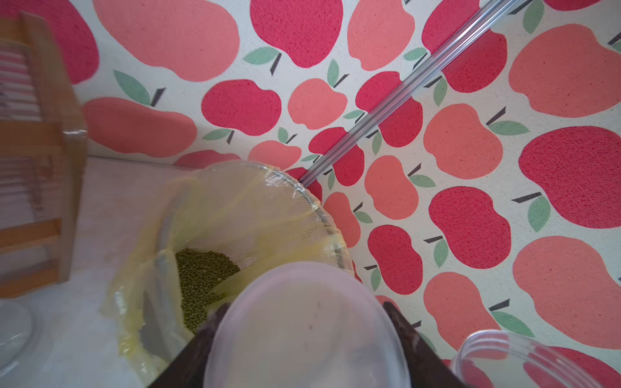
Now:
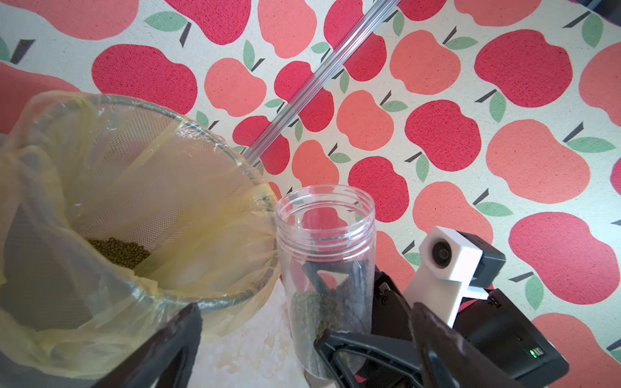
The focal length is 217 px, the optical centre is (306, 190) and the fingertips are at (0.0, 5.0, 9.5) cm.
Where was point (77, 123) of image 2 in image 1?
[191, 198]
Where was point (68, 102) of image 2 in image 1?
[186, 185]
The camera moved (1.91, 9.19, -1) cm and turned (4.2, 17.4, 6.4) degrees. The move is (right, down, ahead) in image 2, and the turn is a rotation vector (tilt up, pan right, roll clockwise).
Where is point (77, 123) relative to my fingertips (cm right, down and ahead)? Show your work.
Match in image 1: (191, 198)
Lens distortion: small
Without the rotation = (191, 198) rotated by (-4.2, -17.4, -6.4) degrees = (88, 239)
Parallax in y = 239 − 123 = 116 px
Pixels from centre = 239 − 190 = 49 px
Depth = (focal length × move down − pixels from centre × move ahead) / parallax = (217 × 9.19 − 49 × (-1)) / 116 = (1994.23 − (-49)) / 116 = 2043.23 / 116 = 17.6 cm
Right of the camera ≈ -18.6 cm
Down from the camera ≈ -5.1 cm
Offset = (right, down, depth) − fingertips = (-18.6, -5.1, 17.6) − (0.0, 5.0, 9.5) = (-18.6, -10.1, 8.1) cm
Would the fingertips close on that exact spot? no
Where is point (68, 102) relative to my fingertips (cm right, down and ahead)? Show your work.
Match in image 1: (186, 185)
Lens distortion: small
Without the rotation = (186, 185) rotated by (-4.2, -17.4, -6.4) degrees = (79, 223)
Parallax in y = 223 − 102 = 121 px
Pixels from centre = 223 − 190 = 33 px
Depth = (focal length × move down − pixels from centre × move ahead) / parallax = (217 × 9.19 − 33 × (-1)) / 121 = (1994.23 − (-33)) / 121 = 2027.23 / 121 = 16.8 cm
Right of the camera ≈ -18.4 cm
Down from the camera ≈ -6.3 cm
Offset = (right, down, depth) − fingertips = (-18.4, -6.3, 16.8) − (0.0, 5.0, 9.5) = (-18.4, -11.3, 7.3) cm
Would the fingertips close on that exact spot? no
